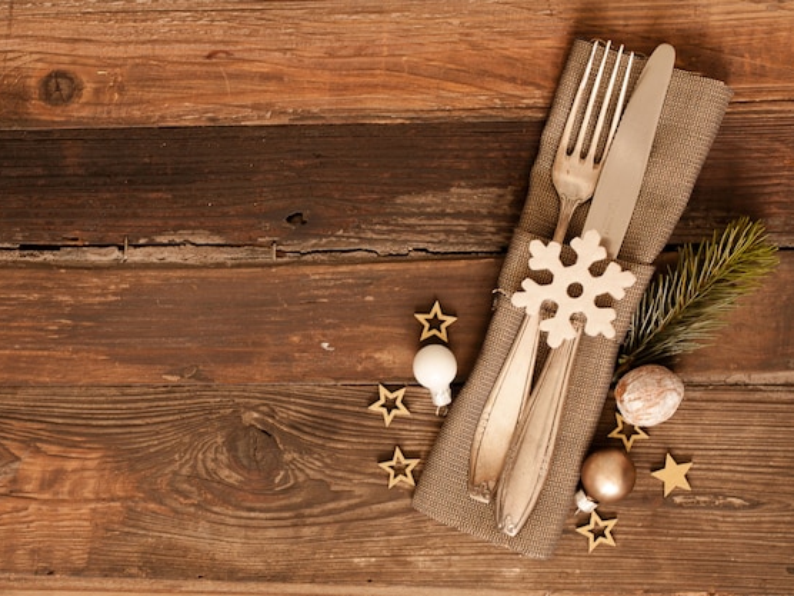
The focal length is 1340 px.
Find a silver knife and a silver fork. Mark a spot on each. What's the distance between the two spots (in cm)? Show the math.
Silver knife: at (611, 237), depth ≈ 55.6 cm
Silver fork: at (571, 196), depth ≈ 56.5 cm
Difference across the image ≈ 2.3 cm
Depth difference = 56.5 - 55.6 = 0.9 cm
Total distance = √(difference across the image² + depth difference²) = √(2.3² + 0.9²) = 2.5 cm
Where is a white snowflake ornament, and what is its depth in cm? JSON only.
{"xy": [573, 289], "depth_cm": 55.4}
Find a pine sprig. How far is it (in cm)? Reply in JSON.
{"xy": [697, 293], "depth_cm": 55.4}
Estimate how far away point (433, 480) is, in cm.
57.8
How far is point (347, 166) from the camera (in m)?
0.598
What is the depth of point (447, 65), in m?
0.597
